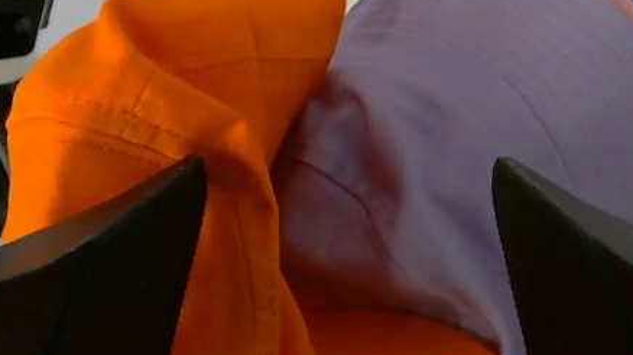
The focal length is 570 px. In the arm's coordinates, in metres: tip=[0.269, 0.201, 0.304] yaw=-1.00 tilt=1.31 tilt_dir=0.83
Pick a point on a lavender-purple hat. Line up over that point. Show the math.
Lavender-purple hat: at (479, 57)
Spot straight below the gripper: (483, 192)
Gap right in the picture ≈ -0.006 m
Gap up in the picture ≈ 0.056 m
Picture right, in the arm's axes = (cos(yaw), sin(yaw)) = (cos(-1.00), sin(-1.00)) = (0.540, -0.841)
Picture up, in the arm's axes = (-sin(yaw), cos(yaw)) = (0.841, 0.540)
Move = gap right * picture right + gap up * picture up = -0.006 * (0.540, -0.841) + 0.056 * (0.841, 0.540) = (0.044, 0.035) m
Target = tip + move = (0.269, 0.201) + (0.044, 0.035) = (0.313, 0.236) m
Length of the move = sqrt(0.044^2 + 0.035^2) = 0.056 m
Lined up already (within 0.02 m)? 0.056 >= 0.02, so no
